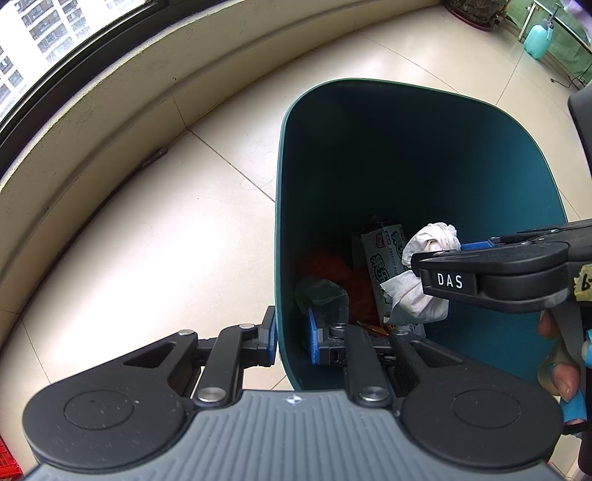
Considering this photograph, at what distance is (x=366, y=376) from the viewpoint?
0.237 ft

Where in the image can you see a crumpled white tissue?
(420, 299)

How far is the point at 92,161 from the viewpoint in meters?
0.401

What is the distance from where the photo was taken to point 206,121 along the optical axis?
1.751 ft

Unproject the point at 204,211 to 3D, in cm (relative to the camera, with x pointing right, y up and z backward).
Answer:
(-17.4, 7.9, -47.5)

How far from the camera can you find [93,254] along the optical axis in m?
0.438

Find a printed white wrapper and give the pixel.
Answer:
(381, 259)

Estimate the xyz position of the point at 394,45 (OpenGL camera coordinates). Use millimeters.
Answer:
(303, 675, -660)

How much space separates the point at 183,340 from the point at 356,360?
0.204 ft

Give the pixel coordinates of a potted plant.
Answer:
[473, 11]

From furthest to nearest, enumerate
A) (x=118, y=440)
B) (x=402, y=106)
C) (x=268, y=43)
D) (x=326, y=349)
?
(x=268, y=43), (x=402, y=106), (x=326, y=349), (x=118, y=440)

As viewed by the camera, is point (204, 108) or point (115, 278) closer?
point (115, 278)

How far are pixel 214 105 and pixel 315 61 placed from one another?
11.44 inches

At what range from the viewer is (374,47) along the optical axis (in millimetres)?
645

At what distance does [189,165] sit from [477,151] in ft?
1.631

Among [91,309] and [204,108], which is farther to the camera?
[204,108]

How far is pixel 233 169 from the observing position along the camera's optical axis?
1.642ft

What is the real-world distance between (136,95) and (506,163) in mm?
591

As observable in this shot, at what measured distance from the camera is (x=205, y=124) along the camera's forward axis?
531 mm

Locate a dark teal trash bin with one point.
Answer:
(407, 147)

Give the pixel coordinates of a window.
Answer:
(55, 37)

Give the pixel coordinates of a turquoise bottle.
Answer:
(538,38)

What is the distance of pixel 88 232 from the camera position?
452 millimetres
